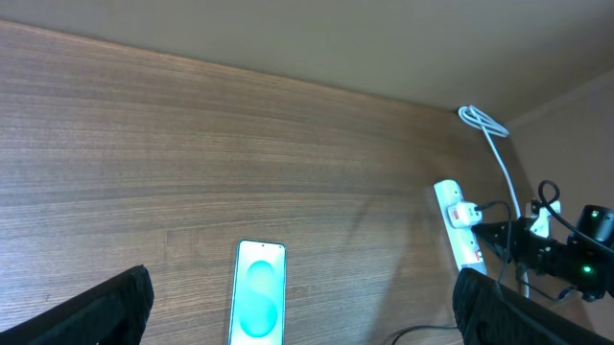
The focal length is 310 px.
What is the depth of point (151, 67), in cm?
46.7
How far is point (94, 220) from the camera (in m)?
0.358
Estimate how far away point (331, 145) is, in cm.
57.8
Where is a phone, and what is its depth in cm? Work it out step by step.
Pixel: (259, 291)
Edge pixels: (233, 291), (284, 296)
Apparent size = √((284 − 233)² + (296 − 291)²) = 51 px
Real size ≈ 6.8 cm
Depth = focal length × real size / apparent size = 310 × 6.8 / 51 = 41.3 cm
